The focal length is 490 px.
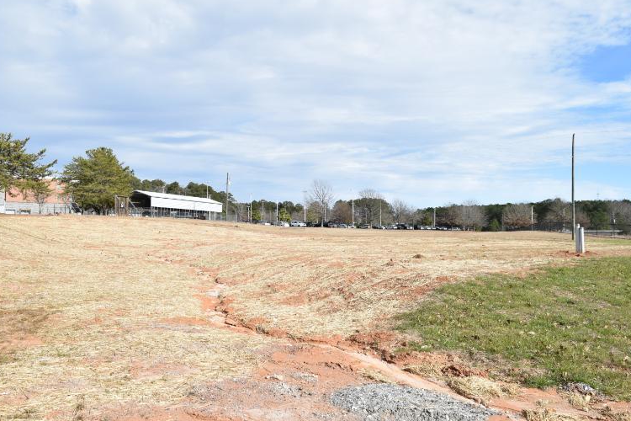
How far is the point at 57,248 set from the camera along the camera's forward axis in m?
26.1

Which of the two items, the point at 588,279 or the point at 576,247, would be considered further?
the point at 576,247

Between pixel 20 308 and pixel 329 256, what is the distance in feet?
43.3

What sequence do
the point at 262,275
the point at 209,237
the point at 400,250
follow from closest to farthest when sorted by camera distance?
1. the point at 262,275
2. the point at 400,250
3. the point at 209,237

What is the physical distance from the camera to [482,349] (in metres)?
9.46

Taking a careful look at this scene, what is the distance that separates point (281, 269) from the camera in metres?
19.7

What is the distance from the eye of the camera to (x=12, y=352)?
8015mm

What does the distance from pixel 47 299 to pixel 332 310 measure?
768cm

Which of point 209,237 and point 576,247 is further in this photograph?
point 209,237

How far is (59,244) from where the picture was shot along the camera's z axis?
2838 cm

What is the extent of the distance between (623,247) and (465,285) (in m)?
17.1

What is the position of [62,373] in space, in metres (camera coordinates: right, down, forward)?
(-3.60, 2.32, 6.94)

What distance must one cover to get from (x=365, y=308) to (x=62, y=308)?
303 inches

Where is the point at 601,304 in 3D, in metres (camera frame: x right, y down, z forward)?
(7.10, 2.34, 12.17)

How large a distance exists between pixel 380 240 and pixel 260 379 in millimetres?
33593

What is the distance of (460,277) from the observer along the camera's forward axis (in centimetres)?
1507

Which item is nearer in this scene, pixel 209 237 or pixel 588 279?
pixel 588 279

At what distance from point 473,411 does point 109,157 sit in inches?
2843

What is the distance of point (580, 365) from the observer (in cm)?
851

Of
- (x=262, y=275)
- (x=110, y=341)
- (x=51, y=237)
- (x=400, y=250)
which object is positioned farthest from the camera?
(x=51, y=237)

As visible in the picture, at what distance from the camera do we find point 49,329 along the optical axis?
9849 millimetres

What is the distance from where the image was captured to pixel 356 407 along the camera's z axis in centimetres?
585

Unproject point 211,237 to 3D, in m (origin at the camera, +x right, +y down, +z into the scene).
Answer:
(-8.38, 2.22, 39.45)
